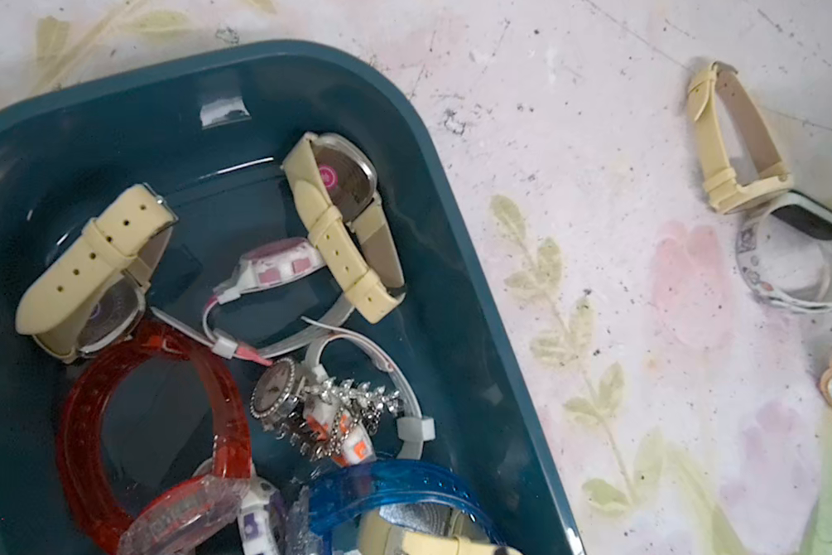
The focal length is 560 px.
farther object (the dark teal tray | the cream-strapped watch at pixel <718, 85>): the cream-strapped watch
the cream-strapped watch at pixel <718, 85> length: 2.9 inches
